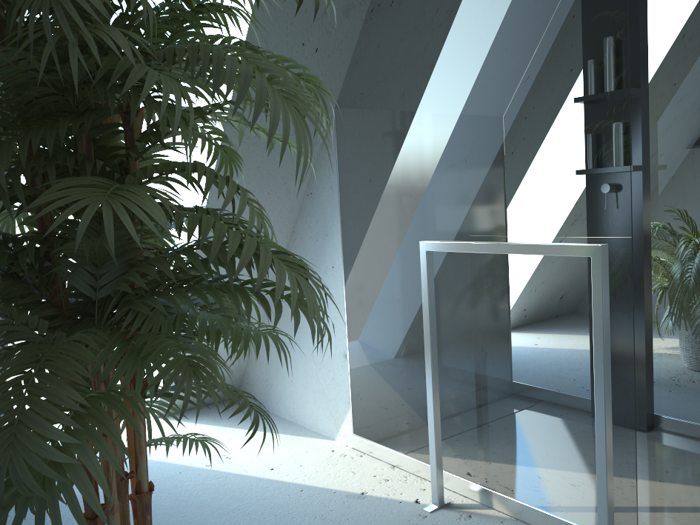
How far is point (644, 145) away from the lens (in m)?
2.56

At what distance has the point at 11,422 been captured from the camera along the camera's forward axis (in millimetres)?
850

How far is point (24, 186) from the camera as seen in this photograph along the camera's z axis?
3.59ft

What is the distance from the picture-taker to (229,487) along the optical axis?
7.77ft

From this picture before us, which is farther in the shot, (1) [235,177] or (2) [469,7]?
(1) [235,177]

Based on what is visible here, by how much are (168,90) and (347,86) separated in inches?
65.8

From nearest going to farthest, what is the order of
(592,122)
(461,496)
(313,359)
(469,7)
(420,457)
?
(592,122) → (469,7) → (461,496) → (420,457) → (313,359)

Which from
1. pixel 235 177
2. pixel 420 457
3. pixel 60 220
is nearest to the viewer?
pixel 60 220

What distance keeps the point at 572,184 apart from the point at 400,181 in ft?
2.27

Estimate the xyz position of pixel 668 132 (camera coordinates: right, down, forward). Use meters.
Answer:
(1.23, -0.50, 2.52)

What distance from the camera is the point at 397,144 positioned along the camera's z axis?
7.46 feet

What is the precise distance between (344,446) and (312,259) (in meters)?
0.78

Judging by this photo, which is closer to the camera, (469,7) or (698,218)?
(469,7)

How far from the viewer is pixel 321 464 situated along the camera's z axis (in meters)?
2.52

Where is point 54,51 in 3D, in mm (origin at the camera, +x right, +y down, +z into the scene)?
(-345, -247, 772)

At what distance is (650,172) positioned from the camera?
2591 millimetres

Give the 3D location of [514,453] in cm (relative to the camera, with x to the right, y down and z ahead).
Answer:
(50, 58, 199)

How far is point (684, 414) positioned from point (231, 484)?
1777mm

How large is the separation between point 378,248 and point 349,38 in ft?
2.52

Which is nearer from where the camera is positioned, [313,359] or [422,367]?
[422,367]

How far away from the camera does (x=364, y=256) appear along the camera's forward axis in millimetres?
2483

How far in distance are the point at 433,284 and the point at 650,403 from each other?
4.10ft

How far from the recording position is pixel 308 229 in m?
2.77
